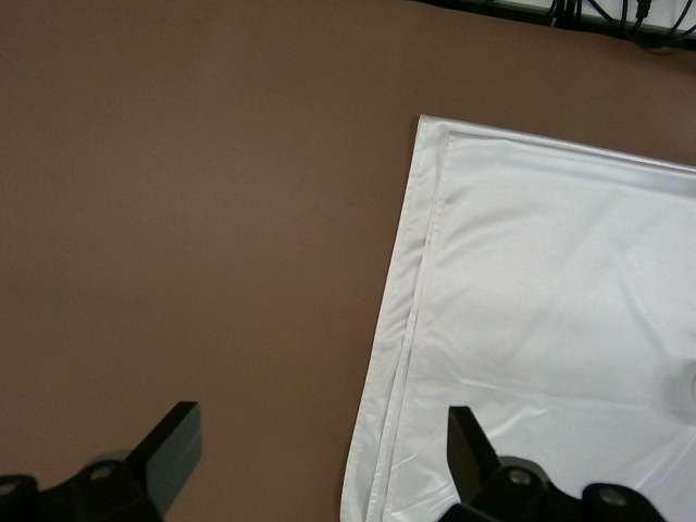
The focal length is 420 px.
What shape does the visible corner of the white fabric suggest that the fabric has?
The visible corner and its fairly straight edges suggest a rectangular shape.
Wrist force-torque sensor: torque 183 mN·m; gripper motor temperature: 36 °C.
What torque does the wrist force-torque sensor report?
The wrist force-torque sensor reports a torque of 183 mN·m.
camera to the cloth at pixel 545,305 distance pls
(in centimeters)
~60.6 cm
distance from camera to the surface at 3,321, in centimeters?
~60.7 cm
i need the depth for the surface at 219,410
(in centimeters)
~61.4 cm
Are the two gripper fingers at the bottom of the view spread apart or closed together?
The two gripper fingers are spread apart.
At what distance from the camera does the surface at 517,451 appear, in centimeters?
~61.7 cm
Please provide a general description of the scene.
A white, slightly shiny piece of fabric lies on a plain brown surface, extending beyond the right side of the view. Two black gripper fingers are visible along the bottom, and several dark cables can be seen in the upper right corner.
